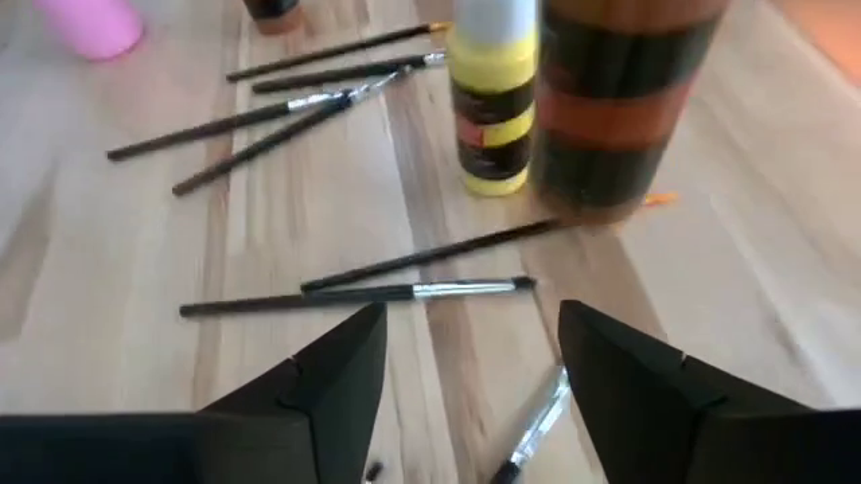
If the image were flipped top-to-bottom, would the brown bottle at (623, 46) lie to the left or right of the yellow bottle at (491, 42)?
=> right
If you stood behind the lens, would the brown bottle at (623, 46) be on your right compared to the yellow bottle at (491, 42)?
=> yes
